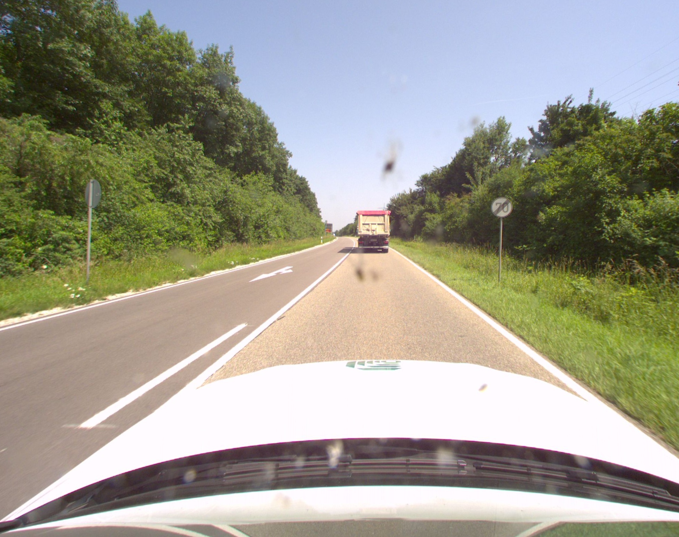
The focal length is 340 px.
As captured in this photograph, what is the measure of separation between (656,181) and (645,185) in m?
0.41

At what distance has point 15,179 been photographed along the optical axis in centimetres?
1285

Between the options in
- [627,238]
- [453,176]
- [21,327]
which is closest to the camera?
[21,327]

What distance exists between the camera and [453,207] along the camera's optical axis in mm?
27745

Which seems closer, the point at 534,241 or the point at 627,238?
the point at 627,238

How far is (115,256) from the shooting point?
48.0ft

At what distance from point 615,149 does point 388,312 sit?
9.72m

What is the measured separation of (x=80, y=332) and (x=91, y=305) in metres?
2.40

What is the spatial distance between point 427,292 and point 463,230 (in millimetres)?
20023

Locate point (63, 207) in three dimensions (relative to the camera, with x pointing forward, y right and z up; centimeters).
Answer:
(1464, -1112, 253)

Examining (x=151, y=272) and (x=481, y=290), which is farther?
(x=151, y=272)

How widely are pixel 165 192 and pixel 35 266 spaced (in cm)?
1370

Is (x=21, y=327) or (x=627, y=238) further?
(x=627, y=238)

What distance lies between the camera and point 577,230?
419 inches

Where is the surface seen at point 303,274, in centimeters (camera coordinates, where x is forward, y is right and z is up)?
(1304, -130, -20)

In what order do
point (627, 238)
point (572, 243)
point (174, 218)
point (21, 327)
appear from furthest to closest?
1. point (174, 218)
2. point (572, 243)
3. point (627, 238)
4. point (21, 327)

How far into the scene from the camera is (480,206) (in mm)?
22462

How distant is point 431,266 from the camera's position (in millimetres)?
14642

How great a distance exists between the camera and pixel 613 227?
8845 millimetres

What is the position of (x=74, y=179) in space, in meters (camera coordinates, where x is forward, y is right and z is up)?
(14.70, -10.80, 3.67)

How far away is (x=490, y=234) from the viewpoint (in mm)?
20669

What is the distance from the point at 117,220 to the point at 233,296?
9.92 m

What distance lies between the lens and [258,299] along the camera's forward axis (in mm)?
8312
